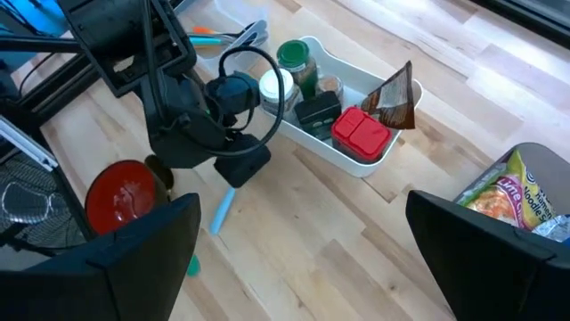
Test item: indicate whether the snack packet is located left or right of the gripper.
Easy: right.

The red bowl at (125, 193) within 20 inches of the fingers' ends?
yes

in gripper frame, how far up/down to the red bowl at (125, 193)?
Go 5.8 inches down.

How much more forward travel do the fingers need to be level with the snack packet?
Around 6.7 inches to go.

